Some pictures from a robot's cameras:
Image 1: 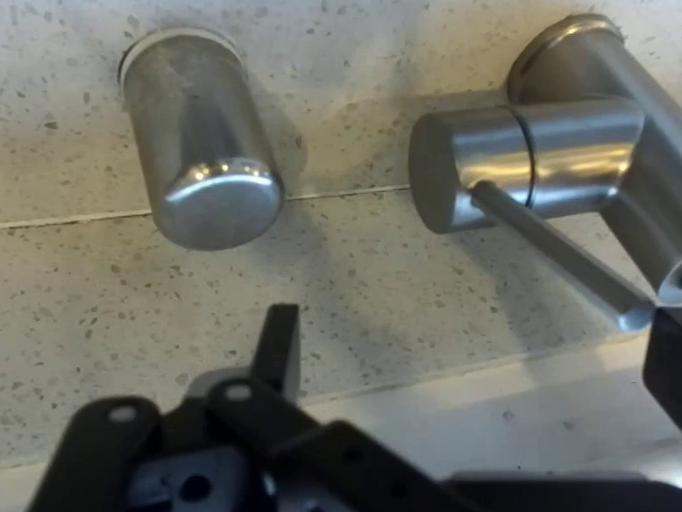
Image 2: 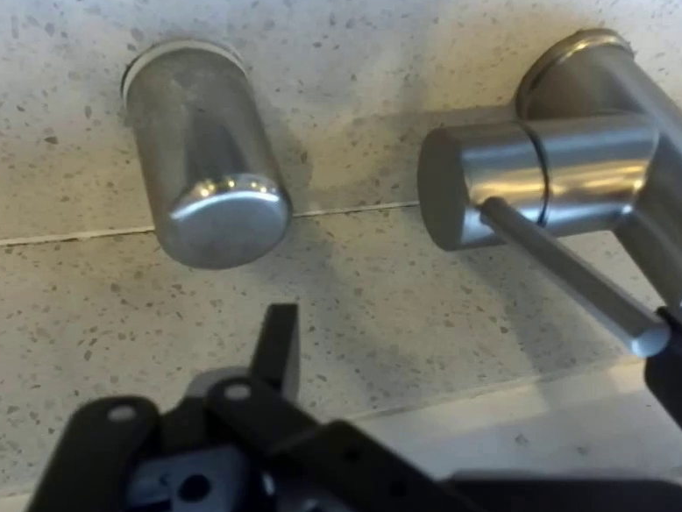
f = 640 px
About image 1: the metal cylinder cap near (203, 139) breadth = 4.0 centimeters
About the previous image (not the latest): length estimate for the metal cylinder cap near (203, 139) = 7.9 centimeters
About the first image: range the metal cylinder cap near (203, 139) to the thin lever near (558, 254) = 11.1 centimeters
